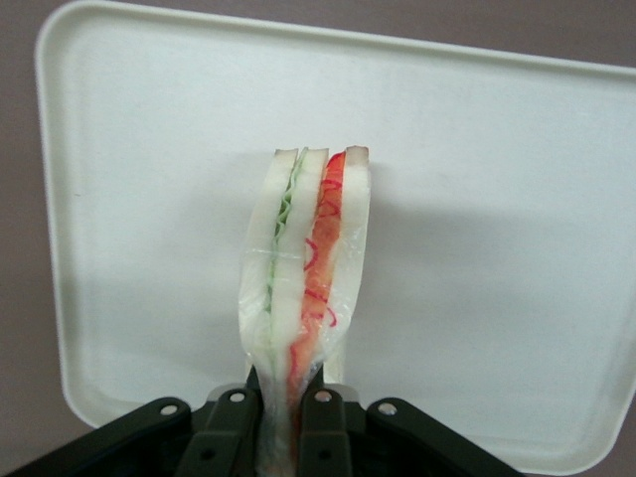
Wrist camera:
Q1. Which is nearest the camera out of the sandwich at (304, 268) and the spot at (558, 276)?
A1. Between the sandwich at (304, 268) and the spot at (558, 276), the one that comes first in depth is the sandwich at (304, 268).

Q2. How much distance separates the camera from the cream tray at (497, 200) in cm?
A2. The depth of the cream tray at (497, 200) is 22.9 centimetres.

Q3. The spot at (193, 364) or the spot at (337, 319): which one is nearer the camera?
A3. Between the spot at (193, 364) and the spot at (337, 319), the one closer to the camera is the spot at (337, 319).

Q4. Give me the depth of the spot at (520, 70). I need it in cm.
A4. The distance from the camera to the spot at (520, 70) is 21.0 centimetres.

Q5. How far does the camera sit from the spot at (508, 361) in cm?
A5. Along the camera's viewing axis, the spot at (508, 361) is 25.8 centimetres out.

Q6. Estimate the extra distance from the camera to the spot at (125, 257) compared with the spot at (296, 406). I need it in cm.
A6. The offset in depth of the spot at (125, 257) relative to the spot at (296, 406) is 11.1 centimetres.

Q7. What's the straight distance from the cream tray at (497, 200) over to the spot at (193, 364) in cm?
A7. Straight-line distance, the cream tray at (497, 200) to the spot at (193, 364): 22.2 centimetres.

